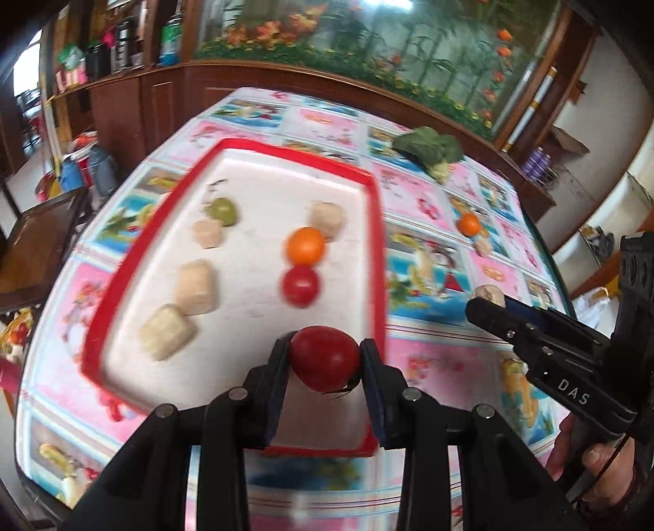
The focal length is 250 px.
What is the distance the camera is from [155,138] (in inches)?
39.01

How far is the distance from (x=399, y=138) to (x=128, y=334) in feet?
1.570

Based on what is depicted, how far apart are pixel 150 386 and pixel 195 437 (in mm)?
107

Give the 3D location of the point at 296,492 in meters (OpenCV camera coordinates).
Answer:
(-0.017, 0.136, 0.119)

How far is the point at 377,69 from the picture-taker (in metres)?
0.869

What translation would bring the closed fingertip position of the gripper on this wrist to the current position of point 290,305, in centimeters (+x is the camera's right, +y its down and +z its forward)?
(-2.5, -1.6, 6.2)

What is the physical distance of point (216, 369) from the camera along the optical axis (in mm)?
151

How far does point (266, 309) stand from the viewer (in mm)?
185

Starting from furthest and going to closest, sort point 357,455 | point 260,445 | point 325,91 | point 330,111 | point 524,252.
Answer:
1. point 325,91
2. point 330,111
3. point 524,252
4. point 357,455
5. point 260,445

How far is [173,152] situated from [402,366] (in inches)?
14.01

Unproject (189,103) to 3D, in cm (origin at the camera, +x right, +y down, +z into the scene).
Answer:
(-71.1, -95.1, 94.4)

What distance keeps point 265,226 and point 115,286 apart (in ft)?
0.480

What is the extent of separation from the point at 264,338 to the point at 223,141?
24.0 cm

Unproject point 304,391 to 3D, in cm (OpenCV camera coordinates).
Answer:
(-1.3, 7.5, 15.9)

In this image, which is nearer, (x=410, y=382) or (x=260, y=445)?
(x=260, y=445)

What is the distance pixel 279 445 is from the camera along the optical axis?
0.442 ft

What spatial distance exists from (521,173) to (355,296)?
5.047 ft

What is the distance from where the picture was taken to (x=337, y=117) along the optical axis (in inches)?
16.89

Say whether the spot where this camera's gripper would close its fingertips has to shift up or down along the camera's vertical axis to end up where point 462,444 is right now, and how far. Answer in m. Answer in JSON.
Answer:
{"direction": "down", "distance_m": 0.017}

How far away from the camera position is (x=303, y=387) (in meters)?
0.160

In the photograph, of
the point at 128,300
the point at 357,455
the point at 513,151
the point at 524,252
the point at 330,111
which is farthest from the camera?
the point at 513,151

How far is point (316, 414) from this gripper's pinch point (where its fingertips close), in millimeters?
59

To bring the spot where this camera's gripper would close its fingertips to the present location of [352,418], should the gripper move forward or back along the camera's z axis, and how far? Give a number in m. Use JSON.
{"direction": "forward", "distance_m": 0.026}

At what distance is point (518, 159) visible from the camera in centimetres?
108.7

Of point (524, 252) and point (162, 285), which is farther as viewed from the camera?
point (524, 252)

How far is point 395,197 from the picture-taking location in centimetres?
32.5

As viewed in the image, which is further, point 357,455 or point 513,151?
point 513,151
